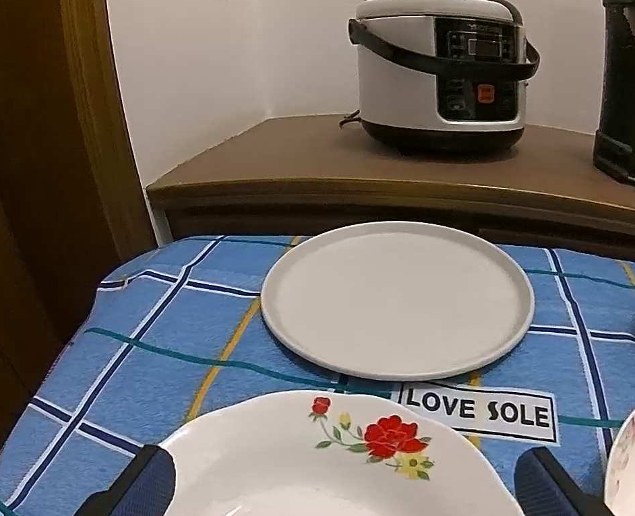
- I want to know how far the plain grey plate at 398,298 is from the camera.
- roughly 0.300 meters
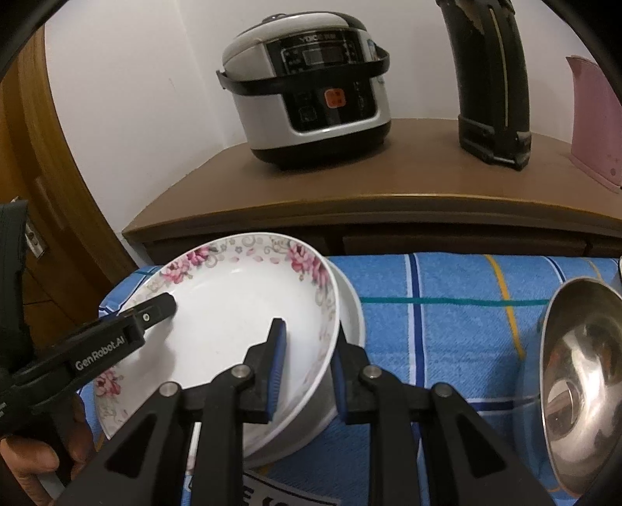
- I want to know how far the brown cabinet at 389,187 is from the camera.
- roughly 0.202 meters
